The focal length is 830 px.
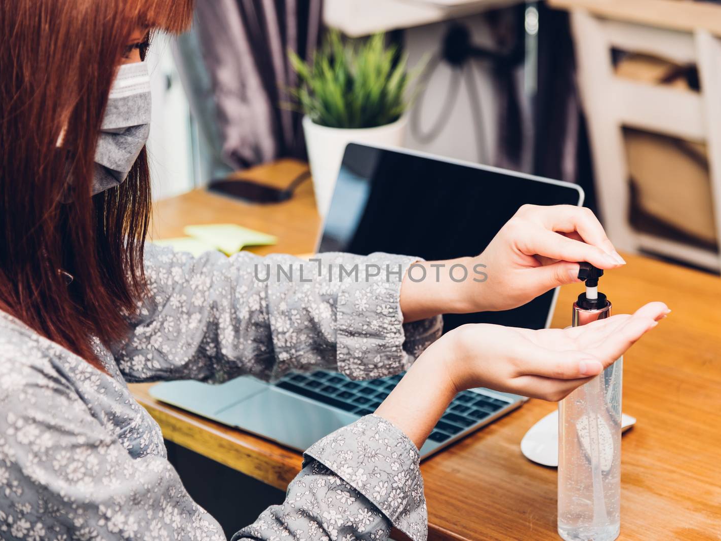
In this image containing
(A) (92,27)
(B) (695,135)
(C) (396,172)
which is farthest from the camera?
(B) (695,135)

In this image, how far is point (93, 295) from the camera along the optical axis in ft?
2.34

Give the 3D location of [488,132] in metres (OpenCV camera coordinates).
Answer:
(0.24, -0.26, 1.56)

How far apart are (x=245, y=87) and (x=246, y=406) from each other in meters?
0.85

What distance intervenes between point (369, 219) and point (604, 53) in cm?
53

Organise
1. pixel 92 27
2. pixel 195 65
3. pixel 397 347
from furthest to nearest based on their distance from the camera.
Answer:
1. pixel 195 65
2. pixel 397 347
3. pixel 92 27

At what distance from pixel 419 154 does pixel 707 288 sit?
1.39ft

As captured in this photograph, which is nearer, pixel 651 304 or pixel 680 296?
pixel 651 304

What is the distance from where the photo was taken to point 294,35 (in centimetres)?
165

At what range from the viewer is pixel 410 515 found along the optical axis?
654 mm

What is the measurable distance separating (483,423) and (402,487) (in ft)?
0.73

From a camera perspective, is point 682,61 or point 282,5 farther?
point 282,5

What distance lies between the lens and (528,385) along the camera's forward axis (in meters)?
0.61

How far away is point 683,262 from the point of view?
1.40m

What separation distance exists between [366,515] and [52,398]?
0.24 metres

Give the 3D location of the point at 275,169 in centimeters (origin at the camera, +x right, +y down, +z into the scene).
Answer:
(-17, -20, 161)

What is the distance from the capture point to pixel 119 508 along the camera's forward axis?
0.58 meters

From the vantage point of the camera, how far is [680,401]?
0.86 meters

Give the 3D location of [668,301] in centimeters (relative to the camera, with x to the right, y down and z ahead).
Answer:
(40, 4, 107)

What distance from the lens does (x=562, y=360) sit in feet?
1.91

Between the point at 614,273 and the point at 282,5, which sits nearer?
the point at 614,273

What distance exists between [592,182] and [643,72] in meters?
0.23

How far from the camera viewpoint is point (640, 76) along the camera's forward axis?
1.28 m
